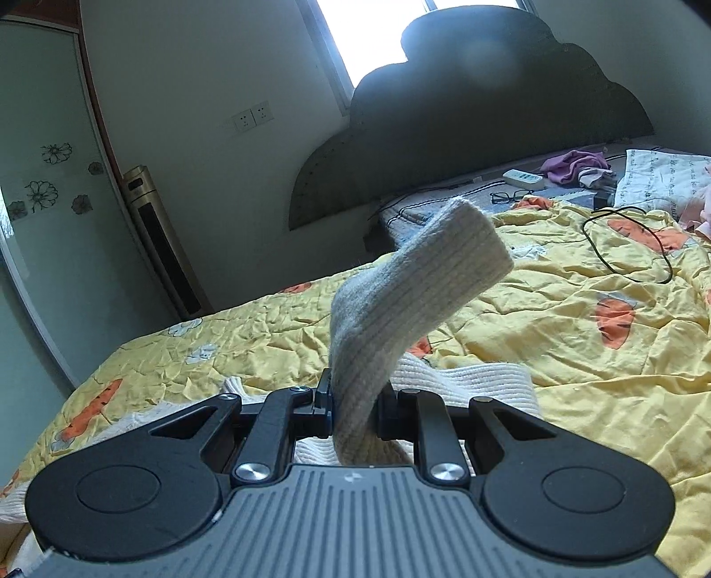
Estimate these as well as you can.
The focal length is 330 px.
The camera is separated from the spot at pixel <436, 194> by 114.3 centimetres.
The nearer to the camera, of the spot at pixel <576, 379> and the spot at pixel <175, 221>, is the spot at pixel <576, 379>.
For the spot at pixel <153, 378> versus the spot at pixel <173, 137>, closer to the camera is the spot at pixel <153, 378>.
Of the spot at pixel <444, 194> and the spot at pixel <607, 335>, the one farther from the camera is the spot at pixel <444, 194>.
